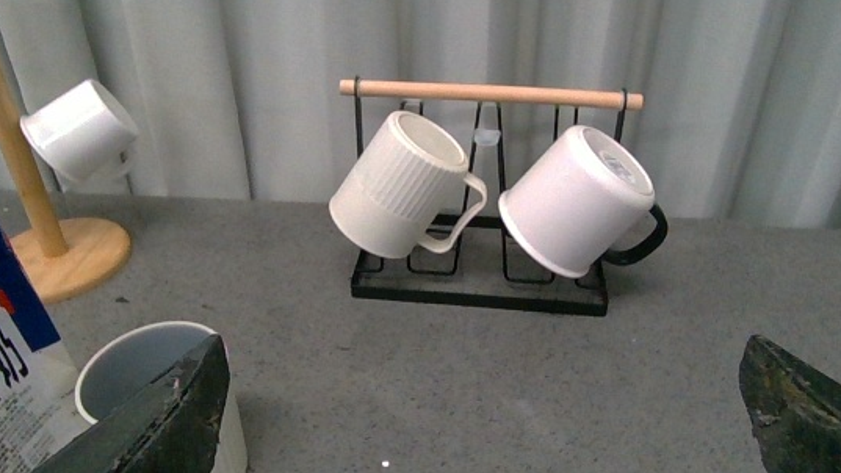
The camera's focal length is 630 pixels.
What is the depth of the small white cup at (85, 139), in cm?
57.8
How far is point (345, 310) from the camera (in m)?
0.54
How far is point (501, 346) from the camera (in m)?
0.51
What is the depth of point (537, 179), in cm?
48.0
